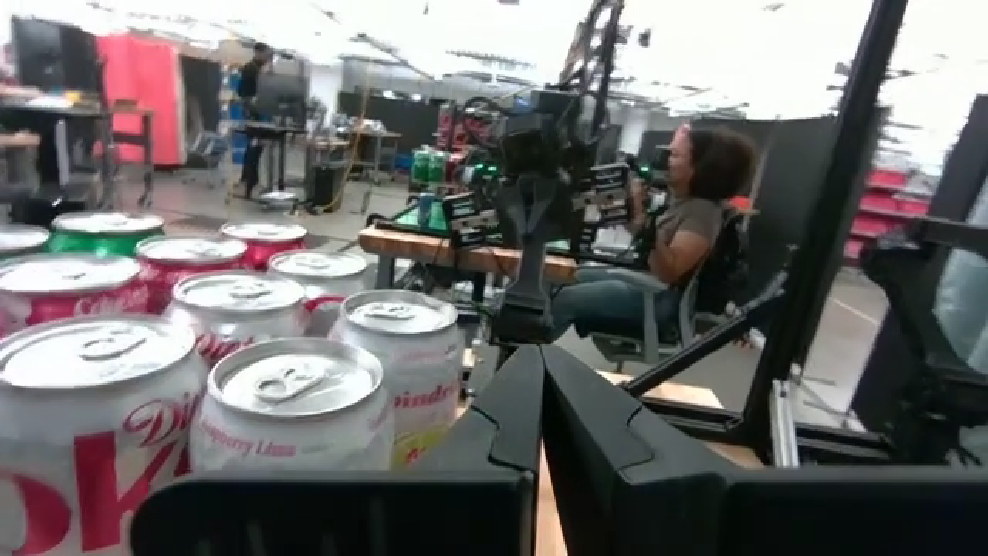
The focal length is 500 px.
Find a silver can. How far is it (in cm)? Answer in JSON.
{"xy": [294, 414], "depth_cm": 14.8}
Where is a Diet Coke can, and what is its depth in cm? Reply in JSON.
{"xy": [101, 372], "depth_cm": 14.9}
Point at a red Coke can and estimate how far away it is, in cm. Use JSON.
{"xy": [272, 238], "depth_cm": 33.3}
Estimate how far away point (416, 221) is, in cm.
194.9
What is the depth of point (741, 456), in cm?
71.1
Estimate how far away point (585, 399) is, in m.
0.078
